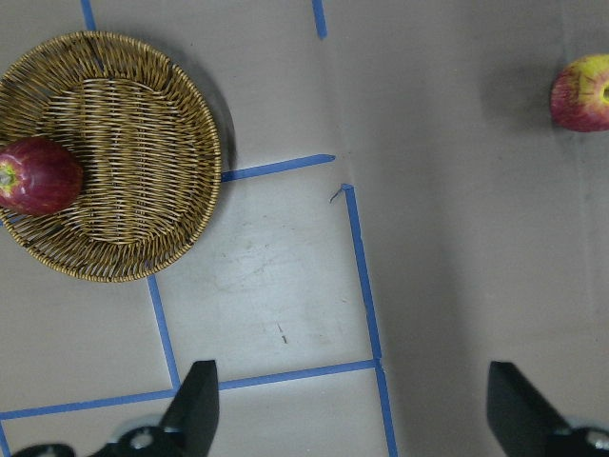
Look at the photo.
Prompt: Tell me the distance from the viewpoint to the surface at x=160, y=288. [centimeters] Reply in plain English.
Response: From the lens, the surface at x=160, y=288 is about 50.3 cm away.

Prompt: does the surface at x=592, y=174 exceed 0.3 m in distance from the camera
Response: yes

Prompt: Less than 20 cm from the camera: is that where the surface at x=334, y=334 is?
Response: no

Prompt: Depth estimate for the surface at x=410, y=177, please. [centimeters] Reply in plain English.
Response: The surface at x=410, y=177 is at a depth of 47.0 cm.

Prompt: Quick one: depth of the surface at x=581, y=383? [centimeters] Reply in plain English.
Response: The distance from the camera to the surface at x=581, y=383 is 49.0 cm.

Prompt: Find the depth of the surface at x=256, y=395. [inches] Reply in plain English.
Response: From the lens, the surface at x=256, y=395 is about 20.3 in away.

